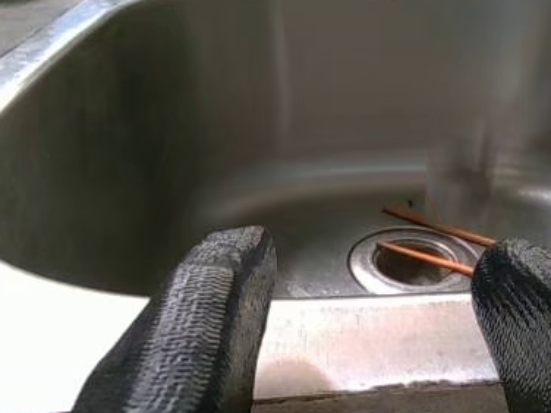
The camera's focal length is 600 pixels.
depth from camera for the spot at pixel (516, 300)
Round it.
9 cm
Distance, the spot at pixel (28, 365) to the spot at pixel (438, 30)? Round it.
49 cm
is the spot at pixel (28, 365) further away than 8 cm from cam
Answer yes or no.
yes
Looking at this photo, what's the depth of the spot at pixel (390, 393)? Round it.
9 cm
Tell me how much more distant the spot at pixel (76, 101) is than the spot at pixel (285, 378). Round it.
22 cm
